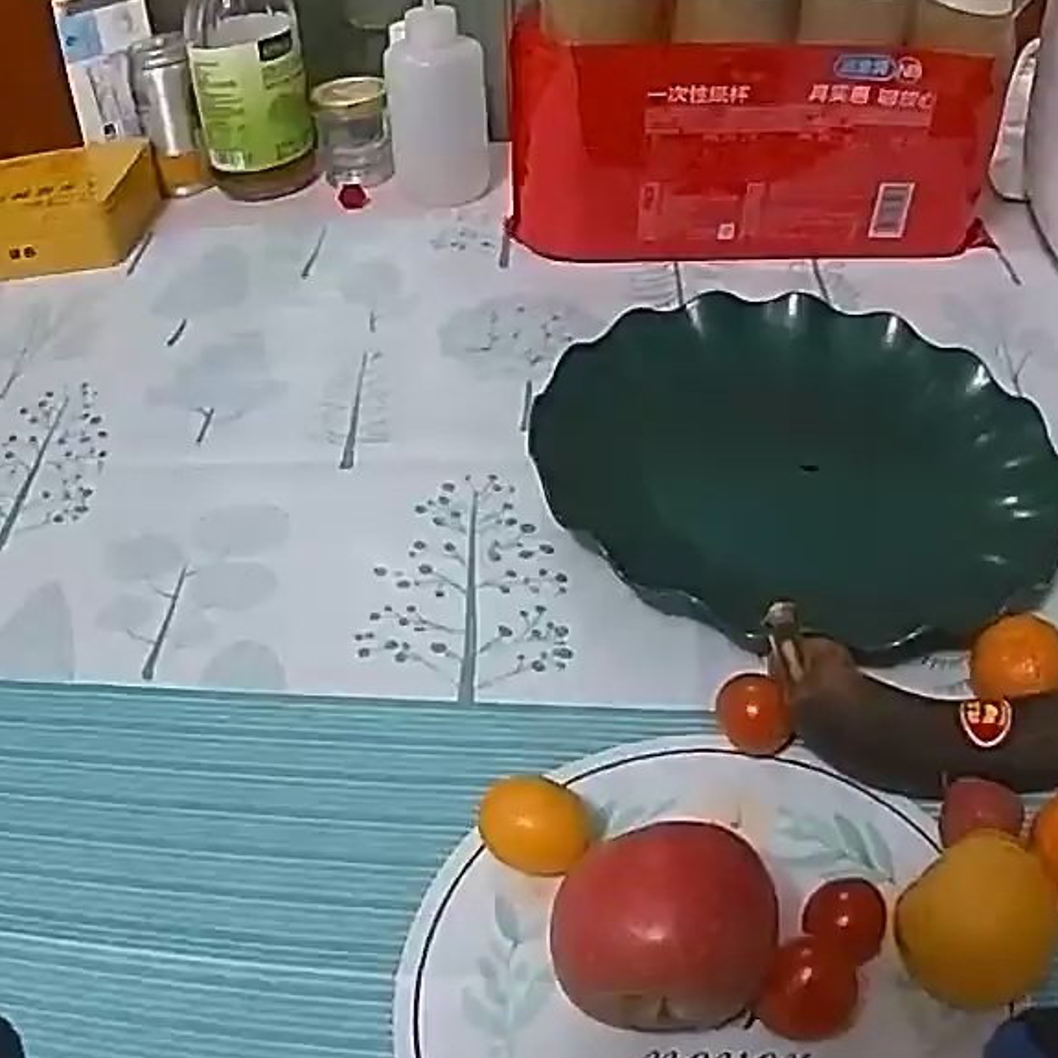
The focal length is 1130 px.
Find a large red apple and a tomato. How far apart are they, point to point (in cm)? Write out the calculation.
Large red apple: at (663, 931), depth ≈ 29.4 cm
Tomato: at (817, 990), depth ≈ 31.1 cm
Offset across the image ≈ 5.4 cm
Depth offset = 31.1 - 29.4 = 1.7 cm
Straight-line distance = sqrt(offset across the image^2 + depth offset^2) = sqrt(5.4^2 + 1.7^2) = 5.7 cm
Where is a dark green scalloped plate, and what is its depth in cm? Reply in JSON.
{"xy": [746, 459], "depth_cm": 48.9}
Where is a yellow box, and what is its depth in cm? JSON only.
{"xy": [70, 210], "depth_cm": 62.1}
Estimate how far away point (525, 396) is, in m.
0.536
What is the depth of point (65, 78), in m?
0.714
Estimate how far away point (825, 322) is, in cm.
53.6
